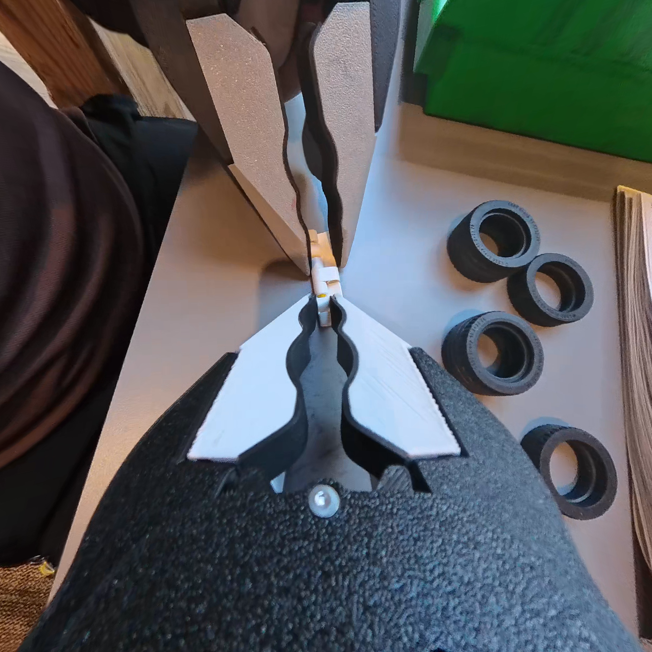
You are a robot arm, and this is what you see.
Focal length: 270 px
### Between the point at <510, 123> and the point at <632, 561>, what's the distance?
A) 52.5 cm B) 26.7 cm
B) 26.7 cm

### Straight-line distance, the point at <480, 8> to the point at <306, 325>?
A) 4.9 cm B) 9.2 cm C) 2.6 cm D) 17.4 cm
D) 17.4 cm

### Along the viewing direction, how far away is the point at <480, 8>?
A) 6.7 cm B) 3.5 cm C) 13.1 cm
C) 13.1 cm

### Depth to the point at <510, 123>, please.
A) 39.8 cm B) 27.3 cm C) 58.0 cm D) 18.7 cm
D) 18.7 cm

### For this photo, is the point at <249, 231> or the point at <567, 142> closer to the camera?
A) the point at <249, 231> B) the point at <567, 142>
A) the point at <249, 231>

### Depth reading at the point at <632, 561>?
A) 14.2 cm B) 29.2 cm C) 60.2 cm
A) 14.2 cm

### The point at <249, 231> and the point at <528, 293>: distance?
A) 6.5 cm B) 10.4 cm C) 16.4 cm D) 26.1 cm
C) 16.4 cm

